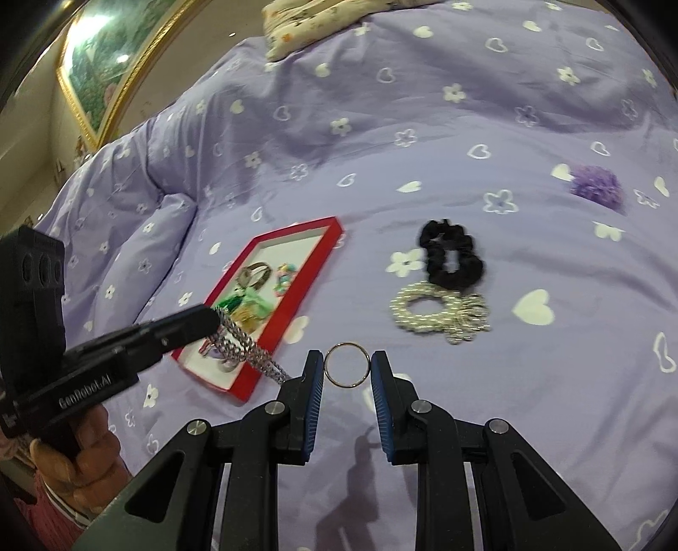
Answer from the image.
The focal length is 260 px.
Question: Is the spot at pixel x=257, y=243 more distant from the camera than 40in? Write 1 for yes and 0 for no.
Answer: 0

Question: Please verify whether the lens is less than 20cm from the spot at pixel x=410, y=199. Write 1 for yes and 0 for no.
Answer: 0

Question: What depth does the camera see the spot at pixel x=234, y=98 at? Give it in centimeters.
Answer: 47.2cm

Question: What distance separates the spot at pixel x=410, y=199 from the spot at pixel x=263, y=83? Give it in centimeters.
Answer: 46.1cm

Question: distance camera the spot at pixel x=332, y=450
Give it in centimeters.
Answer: 16.9cm

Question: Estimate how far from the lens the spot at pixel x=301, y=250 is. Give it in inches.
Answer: 16.5in

